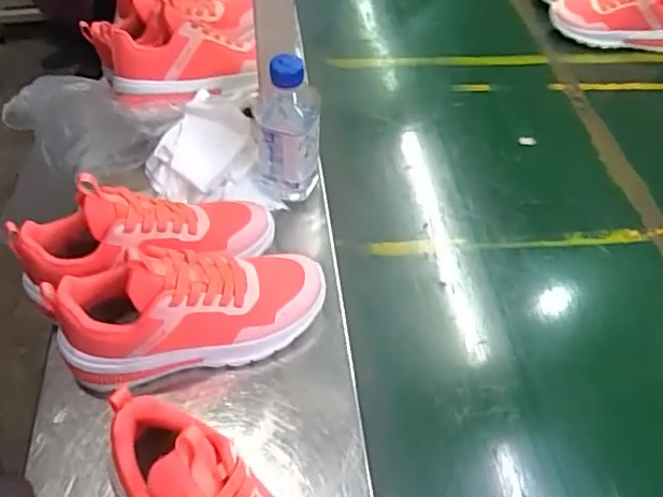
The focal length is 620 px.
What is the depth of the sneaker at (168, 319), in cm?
51.8
